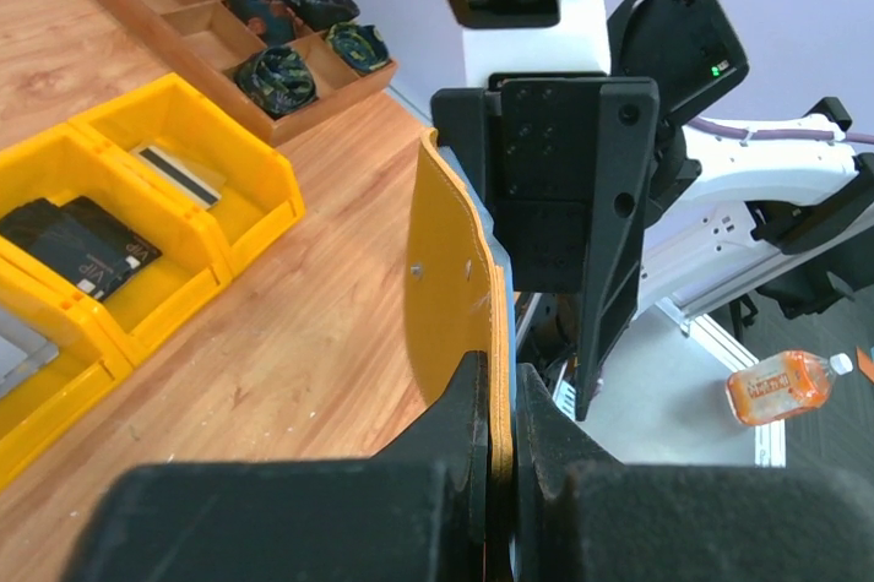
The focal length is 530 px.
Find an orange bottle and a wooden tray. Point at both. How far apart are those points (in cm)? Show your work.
Orange bottle: pixel (779, 389), depth ≈ 88.1 cm
Wooden tray: pixel (194, 33), depth ≈ 65.2 cm
Offset across the image ≈ 97.2 cm
Depth offset = 88.1 - 65.2 = 22.9 cm
Straight-line distance = √(offset across the image² + depth offset²) = √(97.2² + 22.9²) = 99.9 cm
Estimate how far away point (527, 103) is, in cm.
20.2
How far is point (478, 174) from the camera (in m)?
0.21
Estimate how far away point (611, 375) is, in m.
0.81
